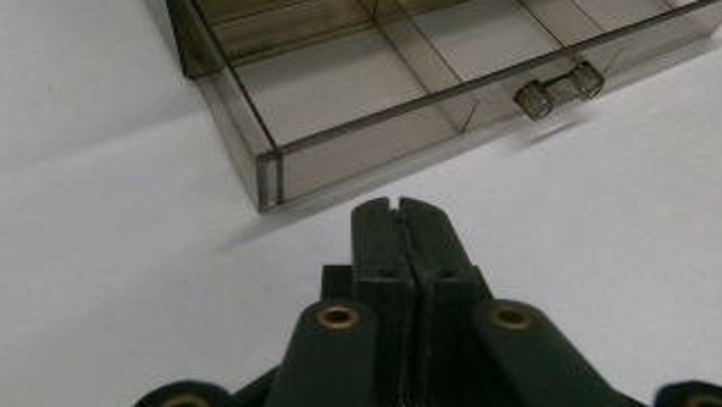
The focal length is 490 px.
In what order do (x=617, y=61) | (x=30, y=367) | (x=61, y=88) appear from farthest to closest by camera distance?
(x=617, y=61)
(x=61, y=88)
(x=30, y=367)

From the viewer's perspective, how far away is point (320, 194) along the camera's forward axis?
161mm

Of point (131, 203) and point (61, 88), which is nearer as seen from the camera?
point (131, 203)

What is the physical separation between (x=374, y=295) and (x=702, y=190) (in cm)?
16.4

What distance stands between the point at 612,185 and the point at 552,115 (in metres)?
0.04

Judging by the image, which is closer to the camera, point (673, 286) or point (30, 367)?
point (30, 367)

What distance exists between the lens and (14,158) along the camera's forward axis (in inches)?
6.02

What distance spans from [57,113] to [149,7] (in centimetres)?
6.0

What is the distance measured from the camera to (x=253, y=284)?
0.465 ft

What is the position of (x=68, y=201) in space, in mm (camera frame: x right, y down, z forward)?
(-91, -1, 147)

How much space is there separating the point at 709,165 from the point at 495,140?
84mm

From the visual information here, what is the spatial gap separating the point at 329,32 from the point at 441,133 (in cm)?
6.6

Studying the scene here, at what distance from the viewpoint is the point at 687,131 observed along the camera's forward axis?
0.657ft

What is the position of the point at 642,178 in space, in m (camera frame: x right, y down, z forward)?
(0.104, -0.009, 0.183)

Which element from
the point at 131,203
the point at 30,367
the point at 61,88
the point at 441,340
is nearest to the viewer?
the point at 441,340

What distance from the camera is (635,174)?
0.18 metres

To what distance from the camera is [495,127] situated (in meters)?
0.19

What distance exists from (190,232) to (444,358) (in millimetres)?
97

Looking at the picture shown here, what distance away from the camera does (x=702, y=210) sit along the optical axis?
0.586 ft

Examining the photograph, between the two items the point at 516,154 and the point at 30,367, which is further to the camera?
the point at 516,154

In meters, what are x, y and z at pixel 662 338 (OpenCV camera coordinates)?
(0.091, 0.041, 0.149)

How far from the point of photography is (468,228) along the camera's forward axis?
16.2 centimetres

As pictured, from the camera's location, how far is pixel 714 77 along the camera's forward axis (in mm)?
221
